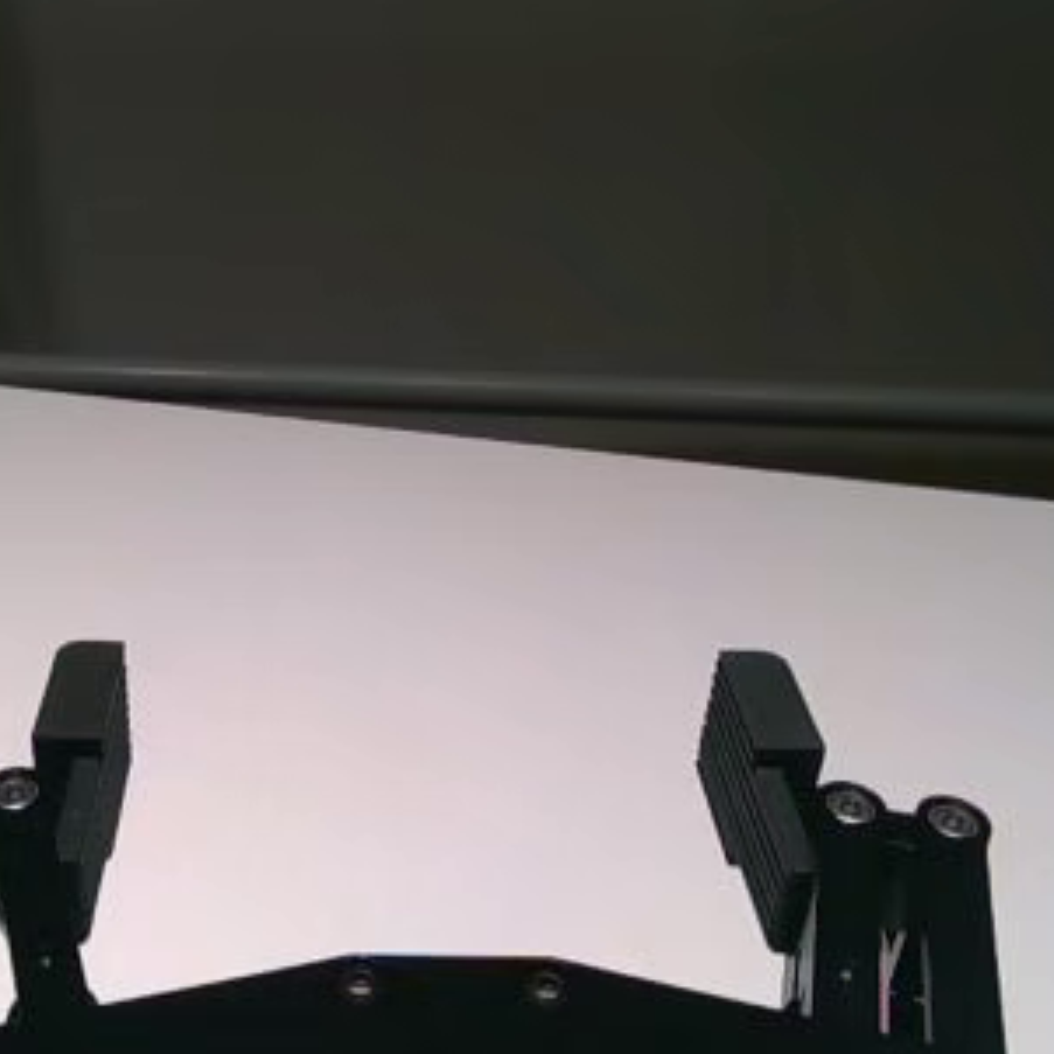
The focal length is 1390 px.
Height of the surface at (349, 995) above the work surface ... 124 mm.
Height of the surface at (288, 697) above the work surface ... 0 mm.
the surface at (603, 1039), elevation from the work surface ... 123 mm.
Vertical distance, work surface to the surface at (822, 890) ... 114 mm.
